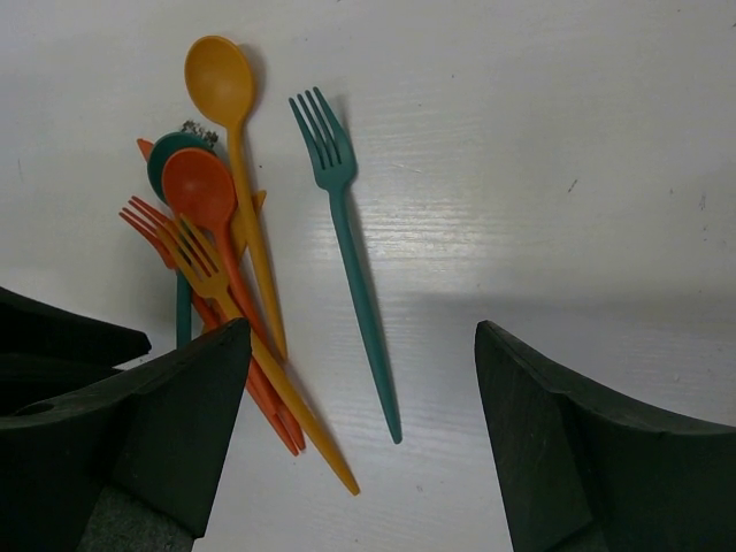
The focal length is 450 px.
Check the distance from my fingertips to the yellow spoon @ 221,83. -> 0.172 metres.
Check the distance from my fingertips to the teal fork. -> 0.115 metres.
